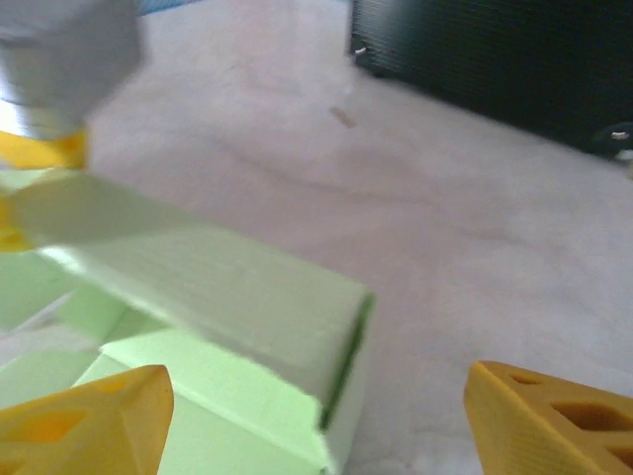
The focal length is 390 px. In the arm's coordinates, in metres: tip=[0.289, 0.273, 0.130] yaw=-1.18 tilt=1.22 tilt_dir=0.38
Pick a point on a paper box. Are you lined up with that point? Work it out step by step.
Paper box: at (248, 298)
Going straight down, the gripper lands at: (317, 394)
Offset right in the image: about -0.021 m
Offset up in the image: about 0.029 m
Image right, in the arm's axes = (cos(yaw), sin(yaw)) = (cos(-1.18), sin(-1.18)) = (0.381, -0.925)
Image up, in the arm's axes = (-sin(yaw), cos(yaw)) = (0.925, 0.381)
Move = offset right * image right + offset up * image up = -0.021 * (0.381, -0.925) + 0.029 * (0.925, 0.381) = (0.019, 0.030) m
New position = tip + move = (0.289, 0.273) + (0.019, 0.030) = (0.308, 0.303) m
Length of the move = sqrt(0.019^2 + 0.030^2) = 0.036 m
Lined up (within 0.02 m)? 0.036 >= 0.02, so no
